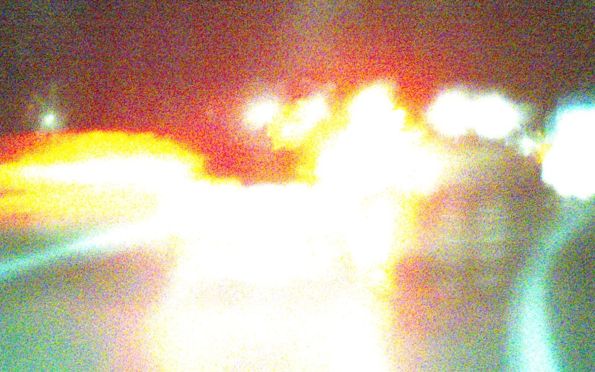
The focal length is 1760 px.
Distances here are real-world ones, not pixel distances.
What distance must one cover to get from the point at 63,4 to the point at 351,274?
10.8 metres

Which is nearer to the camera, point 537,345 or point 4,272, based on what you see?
point 537,345

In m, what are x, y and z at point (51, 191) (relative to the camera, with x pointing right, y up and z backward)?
(-3.53, -0.08, -25.04)

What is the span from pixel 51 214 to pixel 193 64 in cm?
294

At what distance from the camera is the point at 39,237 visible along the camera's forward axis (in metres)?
25.0

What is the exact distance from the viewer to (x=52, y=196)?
25091 millimetres

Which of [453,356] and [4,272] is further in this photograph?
[4,272]

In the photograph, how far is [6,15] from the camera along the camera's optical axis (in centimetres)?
2468

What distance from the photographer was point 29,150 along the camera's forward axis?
81.9 feet

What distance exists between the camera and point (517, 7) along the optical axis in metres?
25.0

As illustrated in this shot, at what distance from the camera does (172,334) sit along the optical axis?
13747 mm

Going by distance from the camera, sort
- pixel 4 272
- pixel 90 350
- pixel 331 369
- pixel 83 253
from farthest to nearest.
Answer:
pixel 83 253 > pixel 4 272 > pixel 90 350 > pixel 331 369

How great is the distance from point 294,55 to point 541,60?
351 centimetres

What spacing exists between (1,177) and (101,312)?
960 centimetres

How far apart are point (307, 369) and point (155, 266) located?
377 cm

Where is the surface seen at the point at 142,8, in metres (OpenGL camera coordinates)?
(-2.20, 2.50, -24.83)

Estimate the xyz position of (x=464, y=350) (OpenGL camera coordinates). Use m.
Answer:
(1.22, -1.19, -12.95)

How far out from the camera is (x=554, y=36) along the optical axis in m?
25.0

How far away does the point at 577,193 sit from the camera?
52.6 m

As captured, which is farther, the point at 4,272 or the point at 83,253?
the point at 83,253

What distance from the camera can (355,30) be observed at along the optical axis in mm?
25008

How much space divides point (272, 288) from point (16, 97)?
10.6 metres

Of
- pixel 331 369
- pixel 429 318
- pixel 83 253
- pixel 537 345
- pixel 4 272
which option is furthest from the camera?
pixel 83 253
